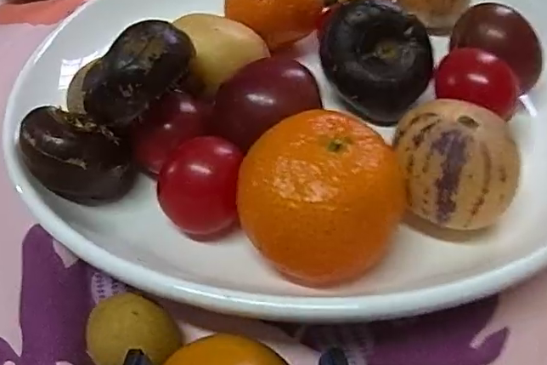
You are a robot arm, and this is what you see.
If the image were cropped to keep only x >= width / 2, would the small tan fruit at 459,157 be cut out?
no
Which side of the small tan fruit at 459,157, right or left from the camera's view, is farther from the orange at 318,192 for a hand to reach in?
right
To check whether a tray fits between them, you run a ruler from the orange at 318,192 toward the red tomato at 195,188. Which way in the picture does it point, right or left?
left
